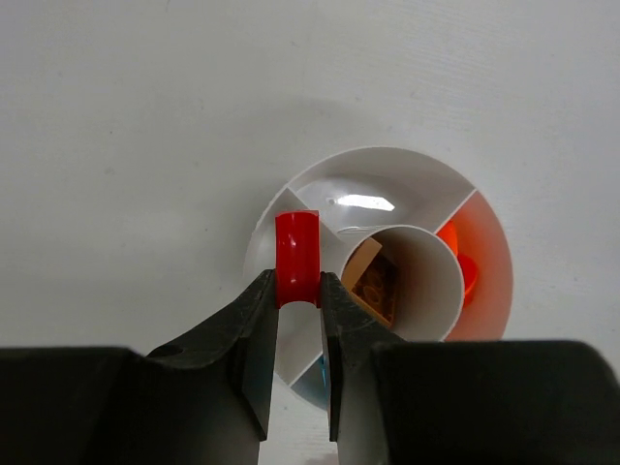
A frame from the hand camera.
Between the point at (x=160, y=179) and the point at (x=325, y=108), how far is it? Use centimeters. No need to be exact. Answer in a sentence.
In the real scene, the point at (x=325, y=108) and the point at (x=160, y=179) are separated by 13 centimeters, point to point.
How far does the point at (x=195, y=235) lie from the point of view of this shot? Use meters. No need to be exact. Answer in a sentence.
In camera coordinates, the point at (x=195, y=235) has a depth of 0.28 meters.
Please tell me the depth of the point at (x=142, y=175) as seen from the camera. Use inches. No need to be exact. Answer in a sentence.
From the viewpoint of this photo, the point at (x=142, y=175) is 11 inches away.
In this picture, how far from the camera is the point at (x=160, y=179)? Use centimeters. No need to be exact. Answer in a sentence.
Looking through the camera, the point at (x=160, y=179) is about 28 centimeters away.
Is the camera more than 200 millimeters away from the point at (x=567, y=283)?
Yes.
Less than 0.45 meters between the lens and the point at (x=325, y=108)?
Yes.
